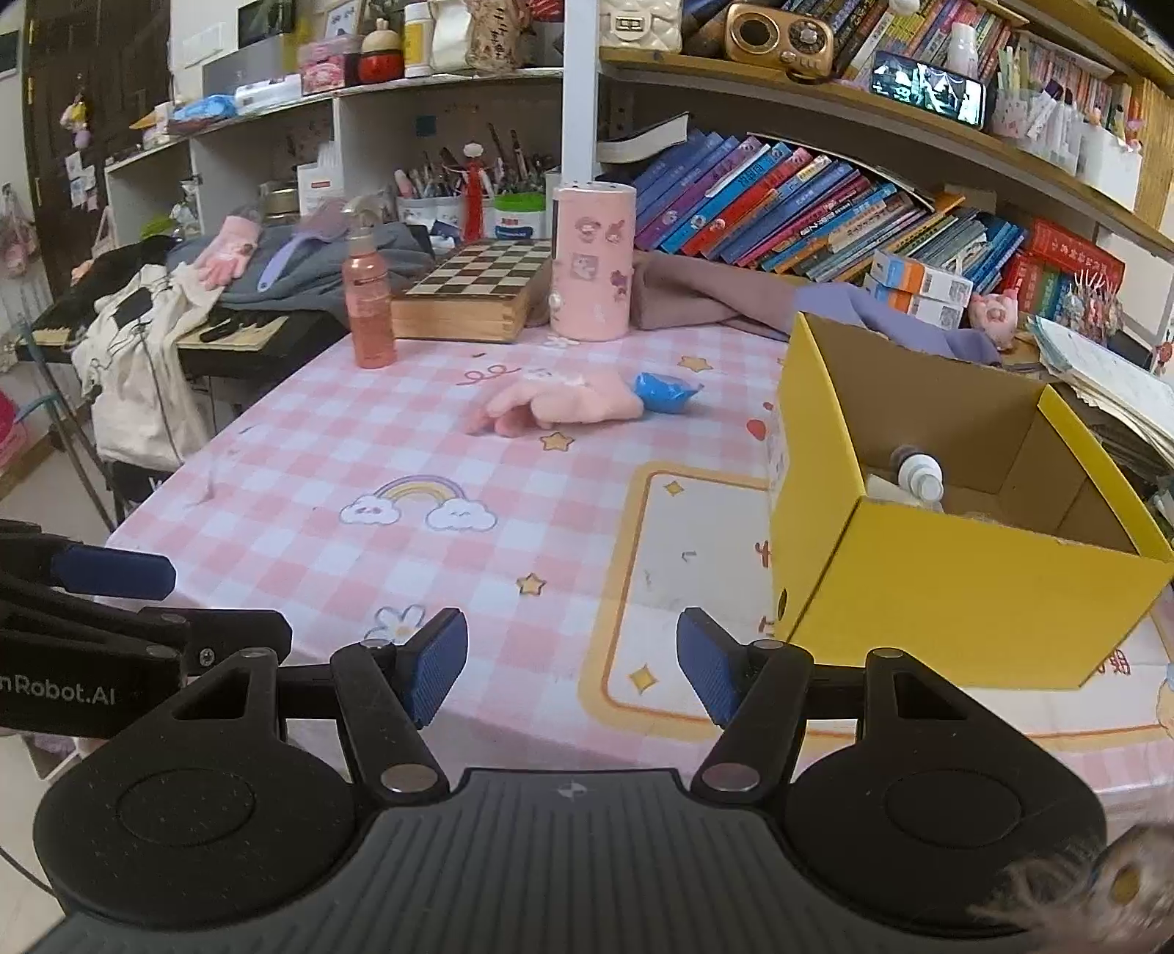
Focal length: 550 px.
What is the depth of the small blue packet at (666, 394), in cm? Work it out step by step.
True size ≈ 4.7 cm
Opposite edges: (633, 388), (690, 400)
Size in pixels = √((690 − 633)² + (400 − 388)²) = 58 px
Distance from the camera = focal length × true size / size in pixels = 550 × 4.7 / 58 = 44.6 cm
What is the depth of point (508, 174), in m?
0.79
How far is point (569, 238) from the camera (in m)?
0.49
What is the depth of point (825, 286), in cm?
57.2
